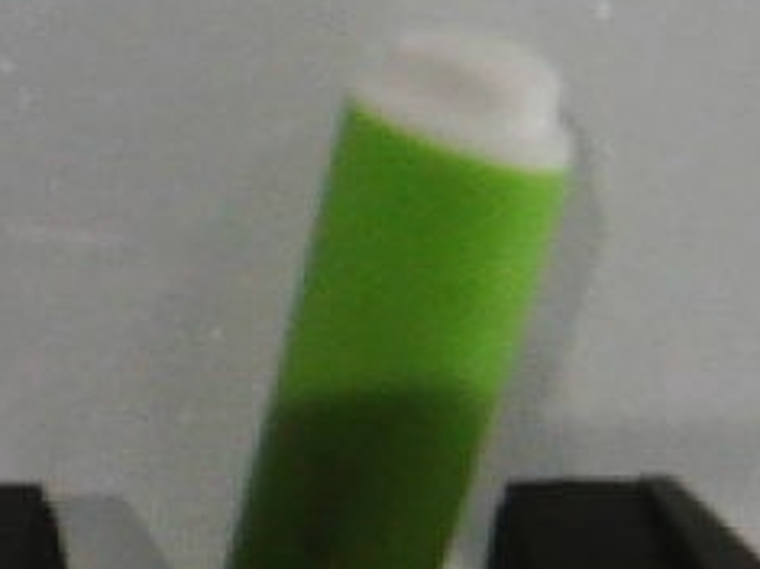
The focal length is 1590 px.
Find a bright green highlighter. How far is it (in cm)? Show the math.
Position in the image: (451, 160)
Endpoints: (245, 498), (445, 552)
Size in the image = sqrt((445 - 245)^2 + (552 - 498)^2) = 207 px
Physical size ≈ 1.5 cm
Depth = focal length * physical size / size in the image = 1590 * 1.5 / 207 = 11.5 cm
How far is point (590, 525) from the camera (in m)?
0.109
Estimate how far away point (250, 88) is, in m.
0.117
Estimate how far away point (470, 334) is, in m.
0.111
